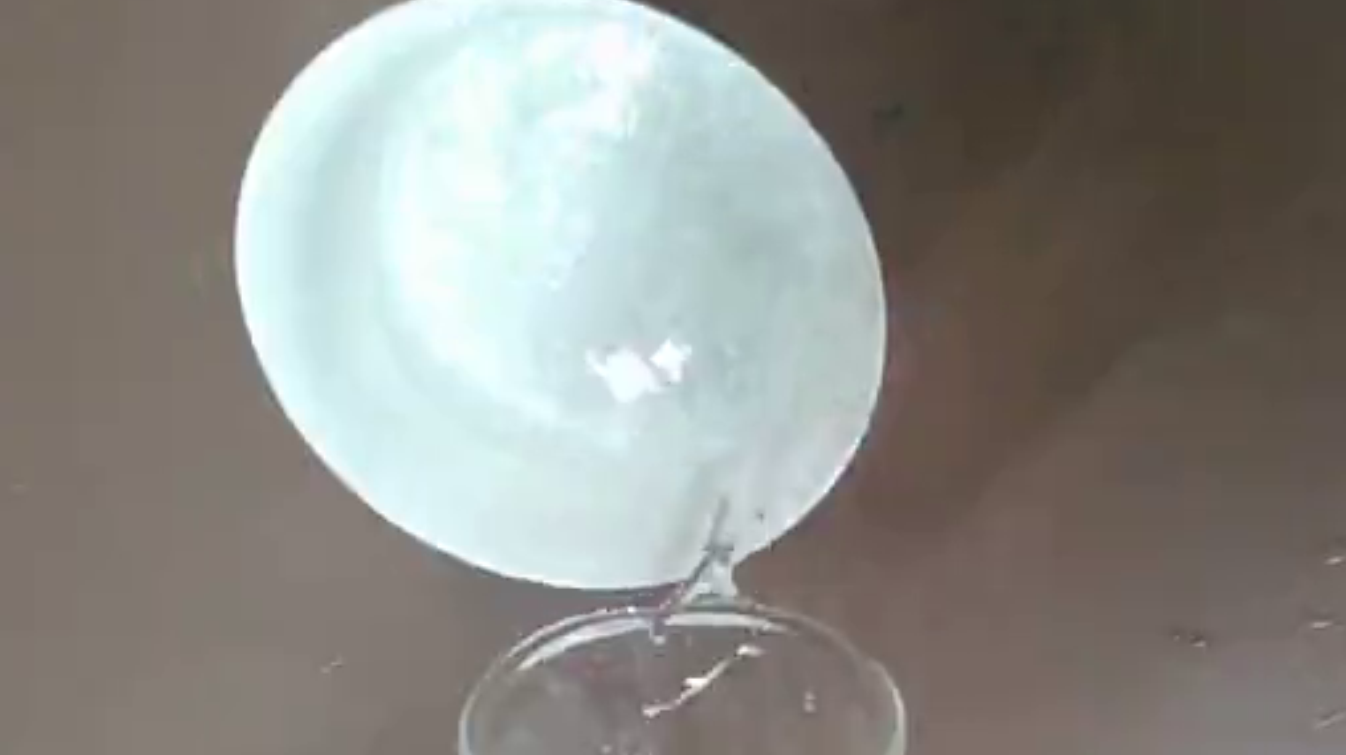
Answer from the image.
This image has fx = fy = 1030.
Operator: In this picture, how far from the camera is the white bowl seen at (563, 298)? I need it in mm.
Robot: It's roughly 216 mm from the lens.
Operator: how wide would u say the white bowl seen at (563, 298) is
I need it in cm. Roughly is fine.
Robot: Best guess: 12 cm.
